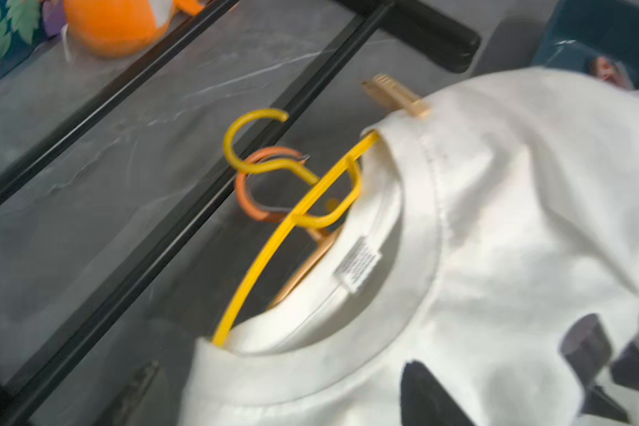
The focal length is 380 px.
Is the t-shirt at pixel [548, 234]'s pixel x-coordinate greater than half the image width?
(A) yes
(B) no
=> A
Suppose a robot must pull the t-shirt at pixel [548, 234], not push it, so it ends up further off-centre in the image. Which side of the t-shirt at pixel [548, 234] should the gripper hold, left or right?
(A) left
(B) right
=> B
